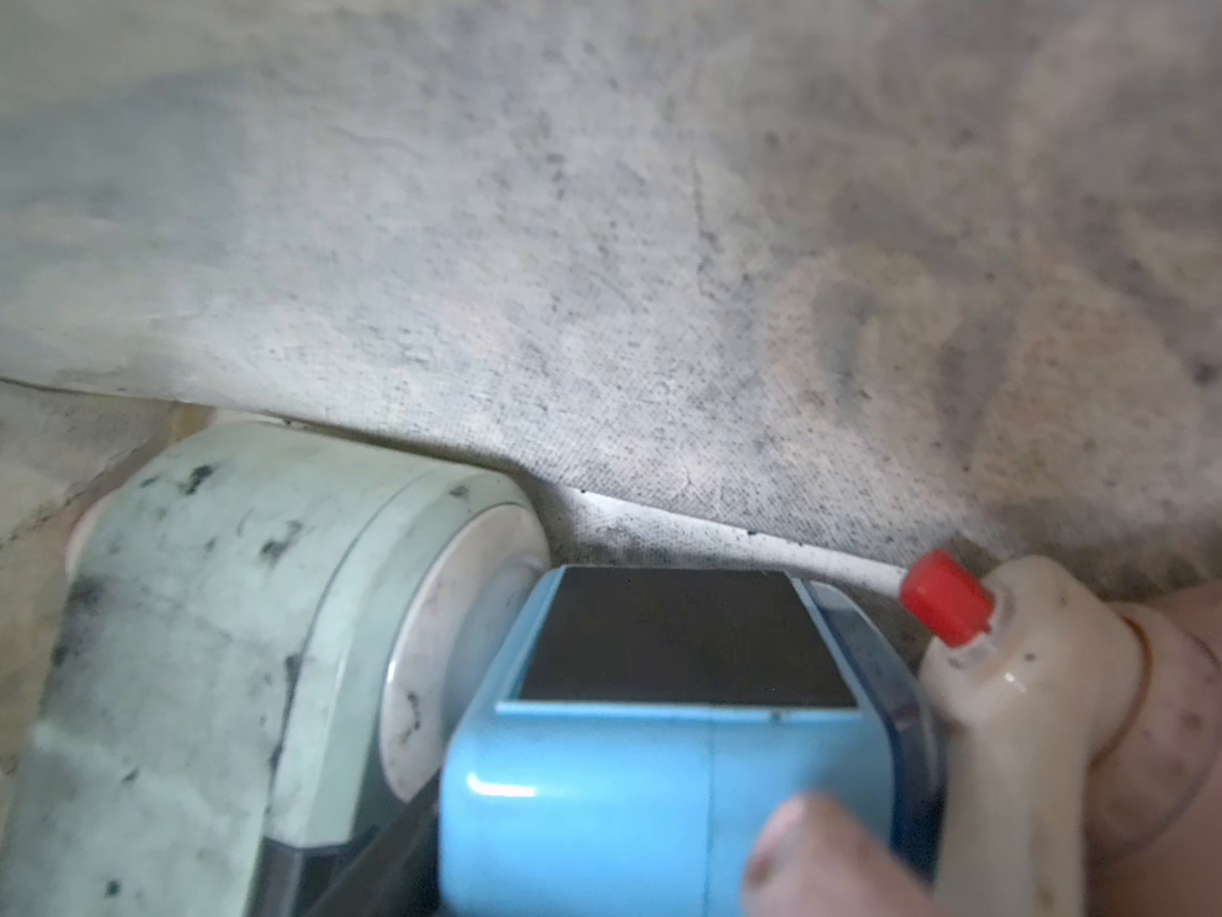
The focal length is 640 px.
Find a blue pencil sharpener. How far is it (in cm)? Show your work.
Location: (677, 697)
Endpoints: (441, 798), (942, 798)
Span in the image = 942 - 441 = 501 px
Real span ~ 5.6 cm
Depth = focal length * real span / span in the image = 640 * 5.6 / 501 = 7.2 cm
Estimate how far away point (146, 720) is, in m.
0.094
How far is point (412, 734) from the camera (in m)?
0.096
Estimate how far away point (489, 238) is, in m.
0.069
